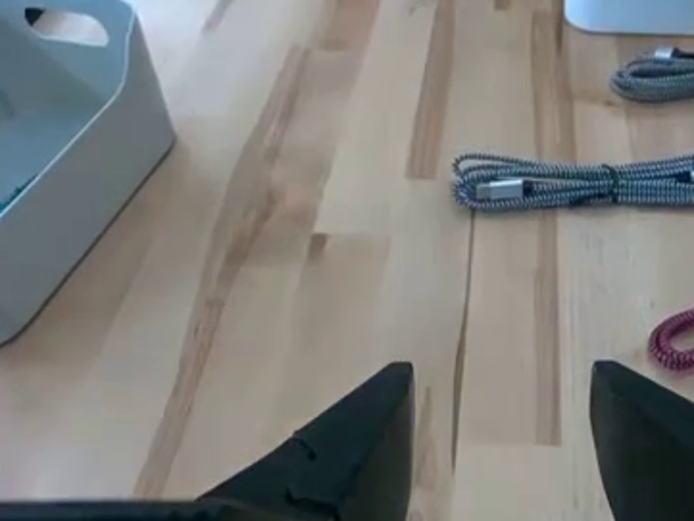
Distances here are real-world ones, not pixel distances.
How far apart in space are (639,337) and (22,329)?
0.31m

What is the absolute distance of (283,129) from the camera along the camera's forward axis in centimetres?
41.3

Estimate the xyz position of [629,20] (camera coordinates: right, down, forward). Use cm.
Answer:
(19.6, -16.8, 41.1)

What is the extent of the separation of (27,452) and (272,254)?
143mm

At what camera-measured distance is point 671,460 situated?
2.70 inches

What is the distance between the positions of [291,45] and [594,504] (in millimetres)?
378

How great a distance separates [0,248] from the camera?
1.033 feet

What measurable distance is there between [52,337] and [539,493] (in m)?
0.25

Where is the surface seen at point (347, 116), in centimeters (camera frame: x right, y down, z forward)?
(0.2, -9.4, 41.2)

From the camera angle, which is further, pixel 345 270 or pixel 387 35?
pixel 387 35

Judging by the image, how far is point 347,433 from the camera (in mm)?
77

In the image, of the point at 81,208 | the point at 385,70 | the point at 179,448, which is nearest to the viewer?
the point at 179,448

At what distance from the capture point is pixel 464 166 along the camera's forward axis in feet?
1.20

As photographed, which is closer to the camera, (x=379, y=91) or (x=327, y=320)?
(x=327, y=320)

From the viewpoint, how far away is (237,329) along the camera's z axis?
319 mm

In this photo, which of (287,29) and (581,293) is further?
(287,29)

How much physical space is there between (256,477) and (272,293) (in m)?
0.26

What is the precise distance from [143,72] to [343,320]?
0.607ft

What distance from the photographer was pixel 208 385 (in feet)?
0.99

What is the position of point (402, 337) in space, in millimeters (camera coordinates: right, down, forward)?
(28, 37, 299)

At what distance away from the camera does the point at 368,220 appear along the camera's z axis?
0.35 m

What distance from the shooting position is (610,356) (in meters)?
0.27

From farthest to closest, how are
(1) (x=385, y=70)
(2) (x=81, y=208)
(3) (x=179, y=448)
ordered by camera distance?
(1) (x=385, y=70), (2) (x=81, y=208), (3) (x=179, y=448)
